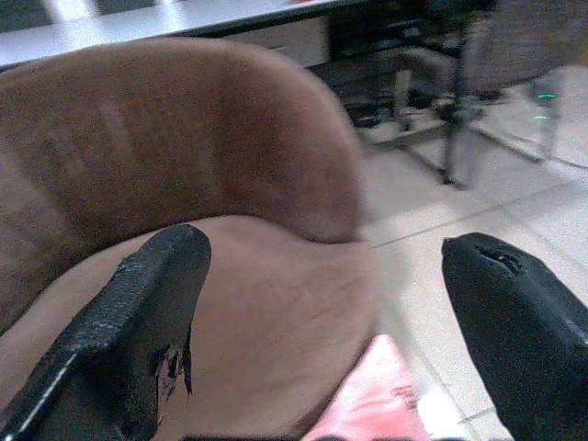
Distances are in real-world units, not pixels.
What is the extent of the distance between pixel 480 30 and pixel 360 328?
978mm

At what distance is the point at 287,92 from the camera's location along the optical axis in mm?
658

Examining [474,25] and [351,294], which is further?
[474,25]

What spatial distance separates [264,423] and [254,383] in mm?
49

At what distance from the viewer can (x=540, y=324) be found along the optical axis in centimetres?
6.7

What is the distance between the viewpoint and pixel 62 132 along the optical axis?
0.704 metres

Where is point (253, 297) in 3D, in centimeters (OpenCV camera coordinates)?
(-7.0, 12.3, 59.8)

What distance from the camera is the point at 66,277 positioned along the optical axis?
2.420 ft

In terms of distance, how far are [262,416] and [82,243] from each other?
1.771 ft

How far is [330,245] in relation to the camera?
70.6cm

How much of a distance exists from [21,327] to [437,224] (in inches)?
45.52

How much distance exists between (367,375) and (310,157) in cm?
35.0

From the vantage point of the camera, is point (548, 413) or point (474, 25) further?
point (474, 25)

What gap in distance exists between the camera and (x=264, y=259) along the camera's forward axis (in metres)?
0.680

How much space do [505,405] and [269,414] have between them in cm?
45.1

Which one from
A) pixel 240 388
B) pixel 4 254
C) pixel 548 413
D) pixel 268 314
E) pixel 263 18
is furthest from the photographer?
pixel 263 18

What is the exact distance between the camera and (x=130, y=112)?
729 mm

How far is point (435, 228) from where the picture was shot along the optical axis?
1.261m

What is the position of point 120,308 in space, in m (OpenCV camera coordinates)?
(-0.030, 0.015, 0.063)

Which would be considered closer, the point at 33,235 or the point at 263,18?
the point at 33,235

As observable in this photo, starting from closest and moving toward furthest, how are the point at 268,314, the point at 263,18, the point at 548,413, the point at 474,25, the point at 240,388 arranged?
1. the point at 548,413
2. the point at 240,388
3. the point at 268,314
4. the point at 263,18
5. the point at 474,25

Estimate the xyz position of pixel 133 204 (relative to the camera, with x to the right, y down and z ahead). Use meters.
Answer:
(-0.338, -0.033, 0.774)

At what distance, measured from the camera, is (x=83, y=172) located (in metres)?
0.724
